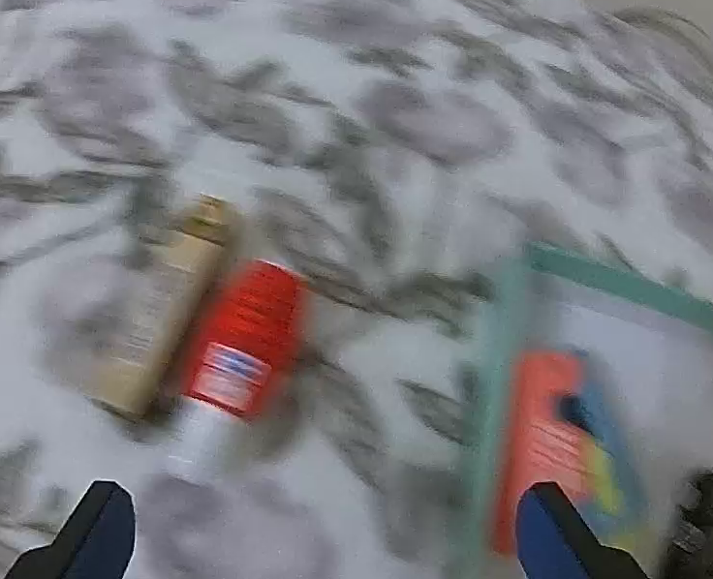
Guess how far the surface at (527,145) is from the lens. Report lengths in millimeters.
Looks like 266 millimeters.

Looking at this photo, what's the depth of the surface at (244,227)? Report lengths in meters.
That's 0.222 meters.

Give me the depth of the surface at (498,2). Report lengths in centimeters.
About 30.9 centimeters.

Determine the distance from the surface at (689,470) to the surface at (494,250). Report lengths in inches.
That's roughly 5.0 inches.

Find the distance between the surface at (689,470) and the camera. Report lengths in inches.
8.5 inches from the camera.

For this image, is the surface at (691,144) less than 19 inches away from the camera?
Yes.

